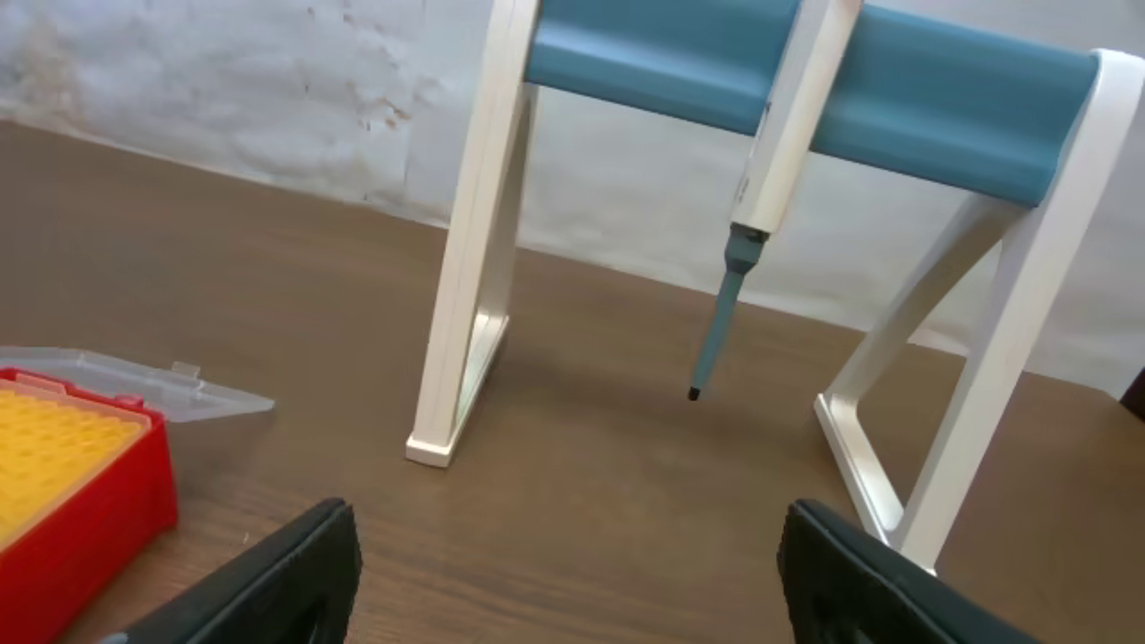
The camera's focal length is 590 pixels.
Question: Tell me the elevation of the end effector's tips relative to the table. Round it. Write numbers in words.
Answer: Seventeen centimetres

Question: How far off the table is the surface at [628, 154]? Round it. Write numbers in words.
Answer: Twelve centimetres

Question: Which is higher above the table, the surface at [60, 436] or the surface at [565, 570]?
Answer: The surface at [60, 436]

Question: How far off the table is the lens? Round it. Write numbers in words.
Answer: Twenty-five centimetres

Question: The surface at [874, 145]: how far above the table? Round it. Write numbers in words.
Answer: Twenty-one centimetres

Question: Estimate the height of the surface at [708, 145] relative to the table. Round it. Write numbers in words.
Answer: Fourteen centimetres

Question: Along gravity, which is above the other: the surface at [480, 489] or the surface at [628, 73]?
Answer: The surface at [628, 73]

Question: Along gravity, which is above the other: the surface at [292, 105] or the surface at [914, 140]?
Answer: The surface at [914, 140]

